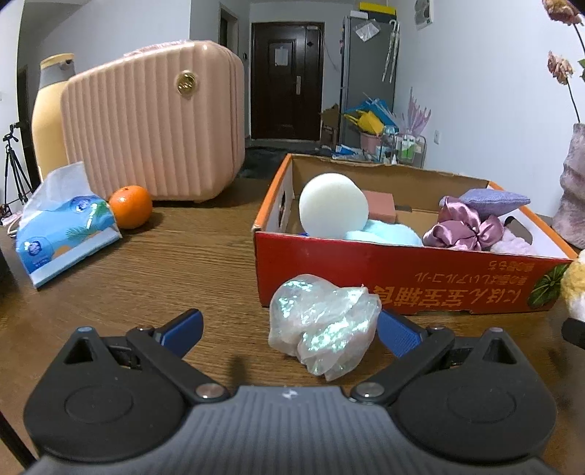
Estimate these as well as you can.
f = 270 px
How far away does the purple satin scrunchie near 463,228 sit from the point where this was shot? Depth: 24.0 centimeters.
Camera distance of the blue tissue pack near 62,238? I'd say 22.5 centimeters.
depth check: the spot at 304,315 vs the pink block near 380,205, which is farther The pink block near 380,205 is the farther one.
How far does the camera sit from the iridescent crinkled soft ball near 324,325? 14.4 centimeters from the camera.
Which is more close to camera, the red cardboard box near 402,278 or the pink ribbed case near 154,135? The nearer one is the red cardboard box.
